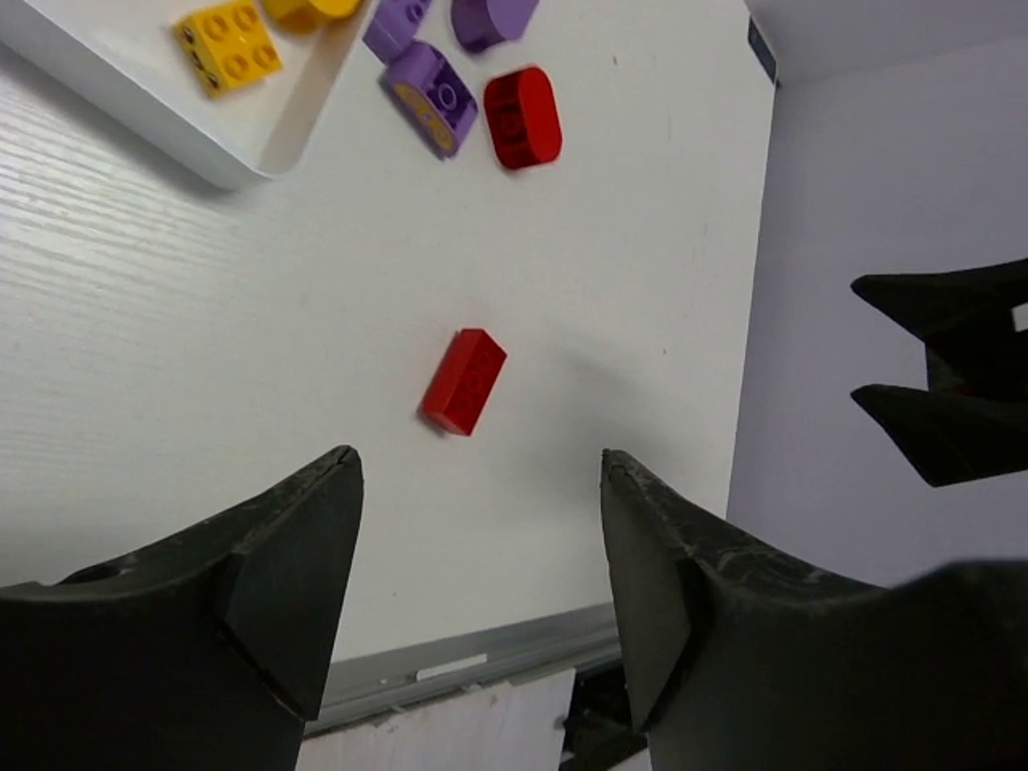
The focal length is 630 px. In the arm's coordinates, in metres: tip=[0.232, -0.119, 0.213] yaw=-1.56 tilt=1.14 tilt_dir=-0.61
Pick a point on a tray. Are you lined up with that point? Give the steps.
Tray: pixel (113, 73)
Spot straight below the gripper: (133, 411)
Offset right in the image ≈ -0.019 m
Offset up in the image ≈ 0.128 m
Image right, in the arm's axes = (cos(yaw), sin(yaw)) = (cos(-1.56), sin(-1.56)) = (0.011, -1.000)
Image up, in the arm's axes = (-sin(yaw), cos(yaw)) = (1.000, 0.011)
Move = offset right × image right + offset up × image up = -0.019 × (0.011, -1.000) + 0.128 × (1.000, 0.011) = (0.128, 0.020) m
Target = tip + move = (0.232, -0.119) + (0.128, 0.020) = (0.360, -0.099) m
Distance to move = √(0.128² + 0.020²) = 0.130 m
Lined up (within 0.02 m)? 0.130 ≥ 0.02, so no
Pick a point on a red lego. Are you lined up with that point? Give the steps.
Red lego: pixel (455, 400)
Spot straight below the gripper: (133, 411)
Offset right in the image ≈ 0.180 m
Offset up in the image ≈ -0.003 m
Image right, in the arm's axes = (cos(yaw), sin(yaw)) = (cos(-1.56), sin(-1.56)) = (0.011, -1.000)
Image up, in the arm's axes = (-sin(yaw), cos(yaw)) = (1.000, 0.011)
Move = offset right × image right + offset up × image up = 0.180 × (0.011, -1.000) + (-0.003) × (1.000, 0.011) = (-0.001, -0.180) m
Target = tip + move = (0.232, -0.119) + (-0.001, -0.180) = (0.231, -0.299) m
Distance to move = √((-0.001)² + (-0.180)²) = 0.180 m
Lined up (within 0.02 m)? 0.180 ≥ 0.02, so no
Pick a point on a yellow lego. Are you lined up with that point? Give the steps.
Yellow lego: pixel (227, 40)
Spot straight below the gripper: (133, 411)
Offset right in the image ≈ 0.032 m
Offset up in the image ≈ 0.163 m
Image right, in the arm's axes = (cos(yaw), sin(yaw)) = (cos(-1.56), sin(-1.56)) = (0.011, -1.000)
Image up, in the arm's axes = (-sin(yaw), cos(yaw)) = (1.000, 0.011)
Move = offset right × image right + offset up × image up = 0.032 × (0.011, -1.000) + 0.163 × (1.000, 0.011) = (0.163, -0.030) m
Target = tip + move = (0.232, -0.119) + (0.163, -0.030) = (0.395, -0.149) m
Distance to move = √(0.163² + (-0.030)²) = 0.166 m
Lined up (within 0.02 m)? 0.166 ≥ 0.02, so no
